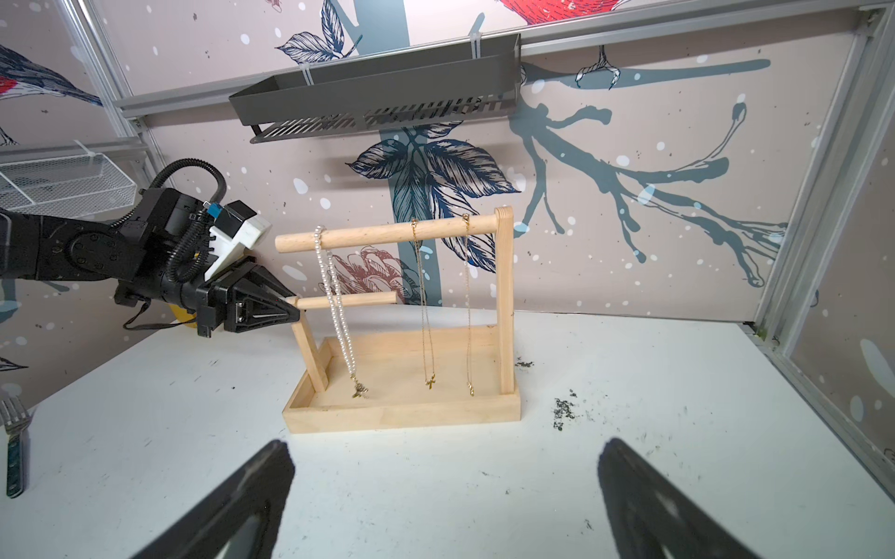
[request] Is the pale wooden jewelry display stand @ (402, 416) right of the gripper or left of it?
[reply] That's left.
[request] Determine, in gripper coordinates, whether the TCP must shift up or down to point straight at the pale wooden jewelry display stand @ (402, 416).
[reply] Move down.
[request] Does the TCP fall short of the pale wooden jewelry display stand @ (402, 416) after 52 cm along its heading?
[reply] Nope.
